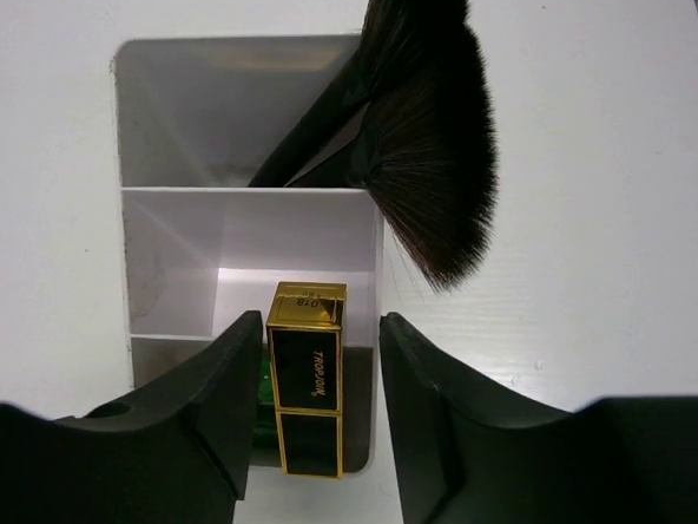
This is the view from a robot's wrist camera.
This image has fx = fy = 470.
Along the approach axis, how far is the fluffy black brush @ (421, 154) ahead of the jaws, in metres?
approximately 0.024 metres
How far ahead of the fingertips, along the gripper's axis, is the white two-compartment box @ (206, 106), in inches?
approximately 3.6 inches
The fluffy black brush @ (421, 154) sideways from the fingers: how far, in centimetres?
2.9 centimetres right
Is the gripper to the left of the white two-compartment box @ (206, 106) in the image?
no
